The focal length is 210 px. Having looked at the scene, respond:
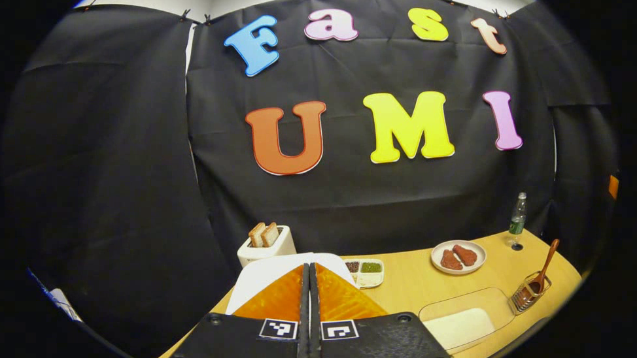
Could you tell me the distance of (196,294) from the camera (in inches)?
25.04

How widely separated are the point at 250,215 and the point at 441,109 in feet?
2.996

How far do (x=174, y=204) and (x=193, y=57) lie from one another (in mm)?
785

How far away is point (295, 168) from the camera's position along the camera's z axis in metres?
0.779

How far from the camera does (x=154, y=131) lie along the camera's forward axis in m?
0.579

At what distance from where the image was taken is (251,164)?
0.782 metres

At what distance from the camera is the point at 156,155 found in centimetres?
58.9

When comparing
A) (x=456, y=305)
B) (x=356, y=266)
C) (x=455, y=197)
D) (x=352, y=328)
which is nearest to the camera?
(x=352, y=328)

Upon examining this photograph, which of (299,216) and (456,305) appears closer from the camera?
(456,305)

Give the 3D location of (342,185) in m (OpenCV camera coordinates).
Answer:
(0.090, 0.027, 0.778)

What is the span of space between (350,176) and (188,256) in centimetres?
74.0

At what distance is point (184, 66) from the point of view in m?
0.656

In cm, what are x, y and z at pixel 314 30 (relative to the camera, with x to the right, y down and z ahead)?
(-1.8, -71.6, 67.1)

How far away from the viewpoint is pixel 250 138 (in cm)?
77.9

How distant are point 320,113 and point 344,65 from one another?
253 millimetres

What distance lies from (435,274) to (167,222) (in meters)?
0.926

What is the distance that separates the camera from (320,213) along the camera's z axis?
2.614 feet

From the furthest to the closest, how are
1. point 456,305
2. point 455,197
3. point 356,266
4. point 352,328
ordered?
point 455,197 → point 356,266 → point 456,305 → point 352,328

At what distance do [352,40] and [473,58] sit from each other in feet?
1.867

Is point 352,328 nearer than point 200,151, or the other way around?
point 352,328

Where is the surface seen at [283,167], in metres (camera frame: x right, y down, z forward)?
(-0.133, -0.049, 0.780)

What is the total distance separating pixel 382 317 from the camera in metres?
0.069
